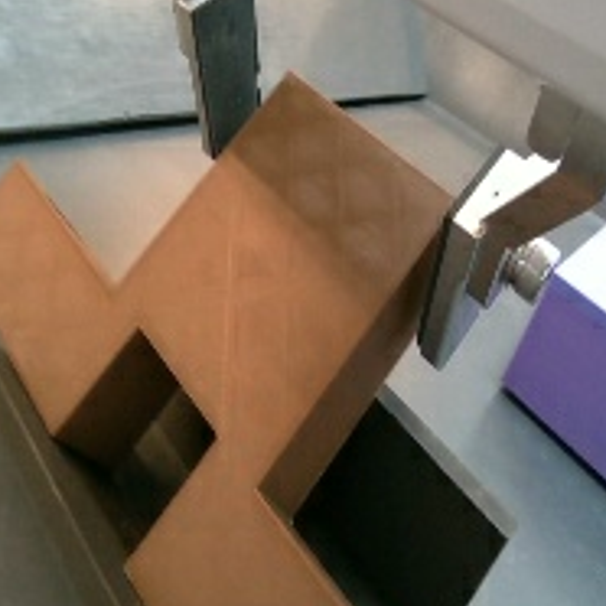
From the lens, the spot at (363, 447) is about 14.7 cm away.
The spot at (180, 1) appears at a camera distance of 14.3 cm.
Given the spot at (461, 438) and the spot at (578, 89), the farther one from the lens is the spot at (461, 438).
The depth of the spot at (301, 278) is 13.4 cm.
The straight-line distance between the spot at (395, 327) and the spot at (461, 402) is 11.6 cm.
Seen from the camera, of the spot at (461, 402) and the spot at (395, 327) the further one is the spot at (461, 402).
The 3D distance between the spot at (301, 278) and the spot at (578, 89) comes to 7.8 cm.
